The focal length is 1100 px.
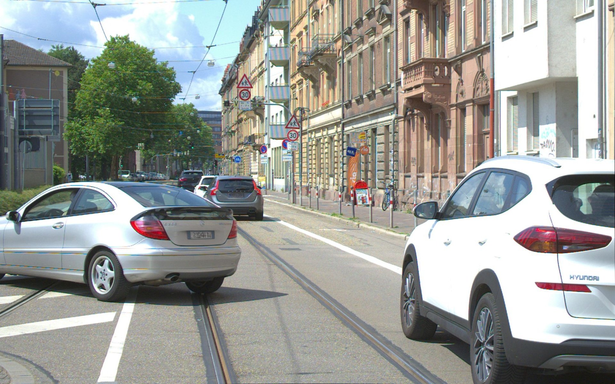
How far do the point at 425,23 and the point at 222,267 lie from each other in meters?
26.9

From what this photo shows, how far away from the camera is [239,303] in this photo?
12.8 meters

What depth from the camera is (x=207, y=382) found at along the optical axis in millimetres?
8032

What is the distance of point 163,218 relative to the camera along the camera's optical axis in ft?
40.2

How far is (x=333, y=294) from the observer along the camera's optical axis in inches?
544

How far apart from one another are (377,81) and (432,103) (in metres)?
11.4

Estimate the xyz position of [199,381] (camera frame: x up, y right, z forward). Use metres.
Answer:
(-1.41, -0.78, 8.05)

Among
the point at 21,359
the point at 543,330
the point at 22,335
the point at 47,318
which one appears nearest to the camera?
the point at 543,330

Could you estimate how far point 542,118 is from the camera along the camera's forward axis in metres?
26.4

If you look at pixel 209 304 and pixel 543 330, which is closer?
pixel 543 330

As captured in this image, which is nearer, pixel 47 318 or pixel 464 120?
pixel 47 318

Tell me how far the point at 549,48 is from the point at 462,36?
32.3 ft

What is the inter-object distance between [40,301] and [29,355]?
3817mm

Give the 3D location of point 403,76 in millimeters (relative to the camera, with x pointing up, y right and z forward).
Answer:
(4254, 3761, 42300)

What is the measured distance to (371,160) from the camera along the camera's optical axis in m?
48.7

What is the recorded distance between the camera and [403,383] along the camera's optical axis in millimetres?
8039

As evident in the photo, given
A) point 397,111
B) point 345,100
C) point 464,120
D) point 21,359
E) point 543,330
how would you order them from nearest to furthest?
1. point 543,330
2. point 21,359
3. point 464,120
4. point 397,111
5. point 345,100

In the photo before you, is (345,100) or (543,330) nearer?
(543,330)

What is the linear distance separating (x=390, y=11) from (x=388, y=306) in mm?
32078

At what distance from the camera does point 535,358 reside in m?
6.52

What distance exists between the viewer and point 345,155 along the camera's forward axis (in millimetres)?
56413

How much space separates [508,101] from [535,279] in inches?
887

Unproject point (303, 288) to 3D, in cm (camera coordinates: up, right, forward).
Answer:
(-131, -2, 1443)
